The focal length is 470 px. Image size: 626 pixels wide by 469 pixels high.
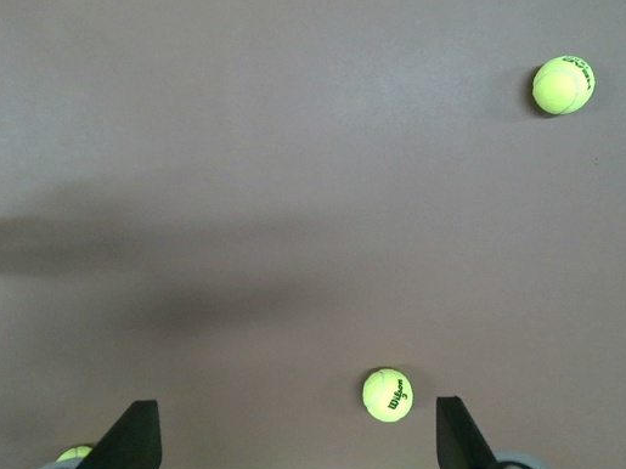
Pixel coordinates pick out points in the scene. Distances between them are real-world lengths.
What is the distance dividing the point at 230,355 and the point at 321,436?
0.183 meters

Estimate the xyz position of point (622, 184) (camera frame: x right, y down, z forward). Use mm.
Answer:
(407, -66, 599)

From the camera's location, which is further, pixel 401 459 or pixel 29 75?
pixel 401 459

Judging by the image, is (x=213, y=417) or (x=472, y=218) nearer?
(x=472, y=218)

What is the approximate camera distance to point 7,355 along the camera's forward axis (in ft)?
2.292

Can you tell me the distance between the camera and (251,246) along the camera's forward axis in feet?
2.118

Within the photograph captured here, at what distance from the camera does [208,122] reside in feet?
2.023

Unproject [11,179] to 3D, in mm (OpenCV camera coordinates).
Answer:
(-408, -75, 646)

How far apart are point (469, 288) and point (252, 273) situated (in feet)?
0.984

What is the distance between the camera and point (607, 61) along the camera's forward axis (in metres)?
0.571

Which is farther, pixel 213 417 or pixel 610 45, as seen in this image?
pixel 213 417

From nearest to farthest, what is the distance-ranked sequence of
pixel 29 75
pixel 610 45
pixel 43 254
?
1. pixel 610 45
2. pixel 29 75
3. pixel 43 254

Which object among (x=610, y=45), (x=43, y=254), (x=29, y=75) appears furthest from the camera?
(x=43, y=254)

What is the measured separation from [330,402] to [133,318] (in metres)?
0.307

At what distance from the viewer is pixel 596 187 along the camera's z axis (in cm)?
60.2

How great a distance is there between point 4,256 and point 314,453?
52.7 cm

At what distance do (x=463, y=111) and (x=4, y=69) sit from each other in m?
0.596

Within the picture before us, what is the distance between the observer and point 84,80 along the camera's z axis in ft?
2.019

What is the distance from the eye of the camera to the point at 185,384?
27.25 inches

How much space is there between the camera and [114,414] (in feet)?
2.324

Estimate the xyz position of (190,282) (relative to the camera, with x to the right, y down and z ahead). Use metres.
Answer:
(-0.170, 0.067, 0.661)

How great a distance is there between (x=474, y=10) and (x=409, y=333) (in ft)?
1.410

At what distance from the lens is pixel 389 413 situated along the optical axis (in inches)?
24.26
